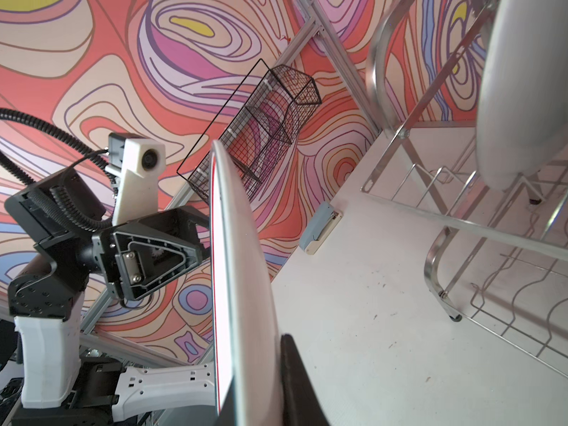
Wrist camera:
- what is distance between pixel (183, 79) and pixel (366, 356)
Give it in metres.
- 0.703 m
- closer one? pixel (183, 79) / pixel (55, 284)
- Pixel (55, 284)
- For this photo, is pixel (465, 65) or pixel (239, 293) closer to the camera?
- Pixel (239, 293)
- For this image, determine the depth of pixel (97, 15). Give it in metres.
- 0.469 m
- Give the depth of pixel (366, 356) relative to the camera. Give it in metres.
- 0.471 m
- How far off is pixel (340, 269) from whoever took this picture in metres?
- 0.620 m
- What's the straight distance from pixel (55, 284) over to pixel (239, 293) in metres?
- 0.302 m
